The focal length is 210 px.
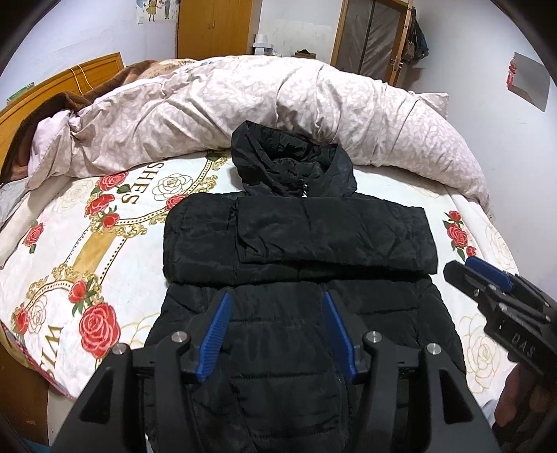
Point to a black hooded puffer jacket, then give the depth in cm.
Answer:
(299, 244), 30.2 cm

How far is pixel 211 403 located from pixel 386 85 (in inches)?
34.34

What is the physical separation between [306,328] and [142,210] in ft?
1.352

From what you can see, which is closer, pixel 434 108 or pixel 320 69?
pixel 320 69

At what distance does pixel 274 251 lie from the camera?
0.300 meters

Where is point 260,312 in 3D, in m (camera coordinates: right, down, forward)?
(-0.019, 0.094, 0.263)

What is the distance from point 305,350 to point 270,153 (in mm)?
447

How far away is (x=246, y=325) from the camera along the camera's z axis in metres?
0.250

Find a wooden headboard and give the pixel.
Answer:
[86, 73]

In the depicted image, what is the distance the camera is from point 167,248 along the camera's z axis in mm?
300

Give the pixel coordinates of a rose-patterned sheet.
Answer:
(86, 244)

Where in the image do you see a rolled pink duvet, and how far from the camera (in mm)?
(313, 101), 494 mm

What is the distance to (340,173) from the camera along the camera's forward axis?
46.2cm

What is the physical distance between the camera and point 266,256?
0.297m

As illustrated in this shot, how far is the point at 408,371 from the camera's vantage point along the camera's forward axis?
61mm

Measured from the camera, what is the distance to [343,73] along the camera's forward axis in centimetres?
52.5

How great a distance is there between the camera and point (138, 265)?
32.4 cm

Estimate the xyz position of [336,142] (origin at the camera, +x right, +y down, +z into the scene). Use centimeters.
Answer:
(17.3, -27.3, 54.6)

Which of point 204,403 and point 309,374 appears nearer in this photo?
point 204,403

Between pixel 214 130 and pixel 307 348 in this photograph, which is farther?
pixel 214 130

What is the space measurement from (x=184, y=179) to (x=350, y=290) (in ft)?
1.472
